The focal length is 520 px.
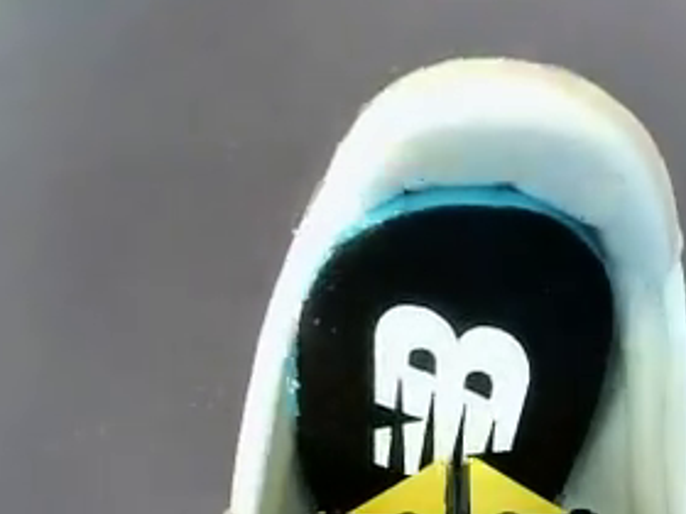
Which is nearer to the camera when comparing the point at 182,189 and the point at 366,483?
the point at 366,483

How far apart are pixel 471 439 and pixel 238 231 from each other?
0.122 m

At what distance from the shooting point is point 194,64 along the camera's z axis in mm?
205

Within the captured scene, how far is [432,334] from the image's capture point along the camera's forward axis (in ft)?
0.296

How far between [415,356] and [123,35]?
21.5cm

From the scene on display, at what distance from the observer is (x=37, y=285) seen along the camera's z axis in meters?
0.212

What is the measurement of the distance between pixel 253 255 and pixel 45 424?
0.443 feet

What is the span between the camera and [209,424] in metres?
0.184

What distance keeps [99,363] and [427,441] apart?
15.8cm

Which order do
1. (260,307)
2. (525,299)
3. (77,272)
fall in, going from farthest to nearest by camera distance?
(77,272) > (260,307) > (525,299)

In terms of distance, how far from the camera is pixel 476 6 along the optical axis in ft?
0.593

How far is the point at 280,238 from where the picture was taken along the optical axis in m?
0.185

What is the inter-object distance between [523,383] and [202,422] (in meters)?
0.135

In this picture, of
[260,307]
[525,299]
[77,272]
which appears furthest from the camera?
[77,272]

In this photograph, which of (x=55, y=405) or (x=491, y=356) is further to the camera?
(x=55, y=405)

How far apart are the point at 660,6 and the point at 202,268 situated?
0.211 m

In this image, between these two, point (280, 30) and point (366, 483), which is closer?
point (366, 483)

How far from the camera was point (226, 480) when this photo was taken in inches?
7.12

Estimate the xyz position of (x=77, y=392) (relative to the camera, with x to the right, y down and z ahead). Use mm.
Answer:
(-120, 57, 201)

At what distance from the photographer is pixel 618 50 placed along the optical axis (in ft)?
0.546

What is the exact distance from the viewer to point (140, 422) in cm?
19.2

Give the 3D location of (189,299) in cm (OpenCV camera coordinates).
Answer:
(-5.9, 1.6, 19.1)

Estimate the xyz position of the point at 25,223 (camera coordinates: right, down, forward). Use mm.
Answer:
(-158, -17, 218)
